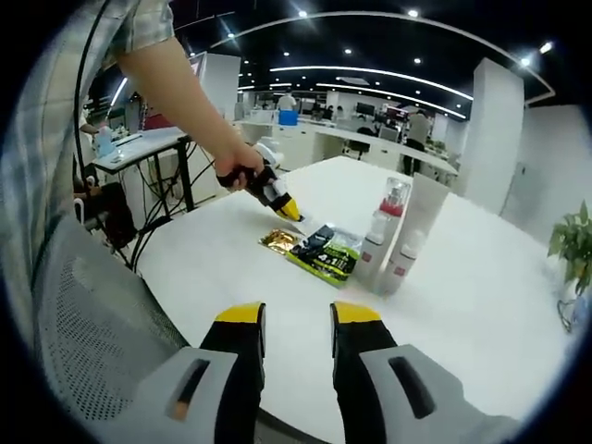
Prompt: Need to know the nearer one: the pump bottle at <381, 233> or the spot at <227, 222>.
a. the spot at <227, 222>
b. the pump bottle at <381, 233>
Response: b.

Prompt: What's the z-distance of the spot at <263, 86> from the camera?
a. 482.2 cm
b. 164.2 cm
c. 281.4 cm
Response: a.

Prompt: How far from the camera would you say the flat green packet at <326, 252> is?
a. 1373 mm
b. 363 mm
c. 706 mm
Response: b.

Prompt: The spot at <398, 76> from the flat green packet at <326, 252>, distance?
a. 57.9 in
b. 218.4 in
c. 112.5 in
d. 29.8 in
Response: b.

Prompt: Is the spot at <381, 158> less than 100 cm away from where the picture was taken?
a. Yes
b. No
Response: b.

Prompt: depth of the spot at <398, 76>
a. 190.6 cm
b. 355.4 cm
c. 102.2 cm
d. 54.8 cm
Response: b.

